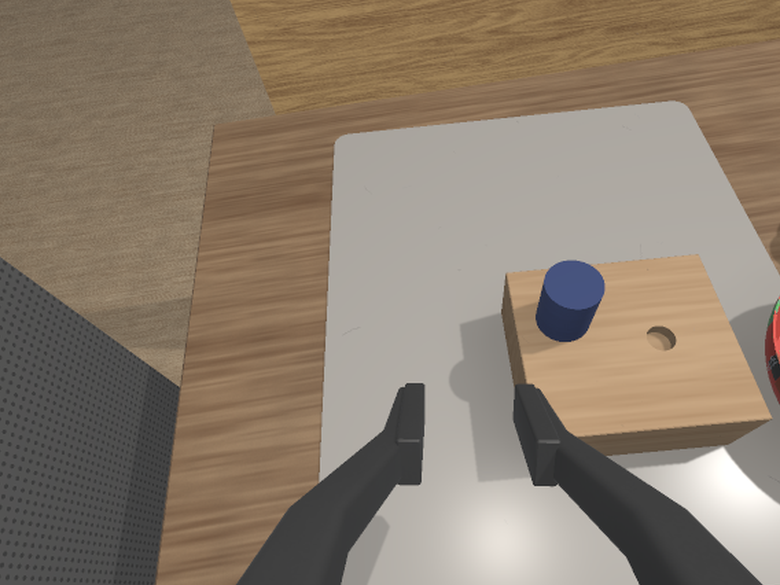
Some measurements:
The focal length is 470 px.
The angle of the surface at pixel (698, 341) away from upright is 90 degrees.
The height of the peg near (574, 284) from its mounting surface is 0.029 metres.
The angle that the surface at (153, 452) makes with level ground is 90 degrees.
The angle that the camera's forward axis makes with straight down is 35 degrees.
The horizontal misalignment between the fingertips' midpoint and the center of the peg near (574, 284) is 0.079 metres.
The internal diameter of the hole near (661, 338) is 0.013 metres.
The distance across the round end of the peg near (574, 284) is 0.026 metres.
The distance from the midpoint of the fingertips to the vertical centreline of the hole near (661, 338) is 0.104 metres.
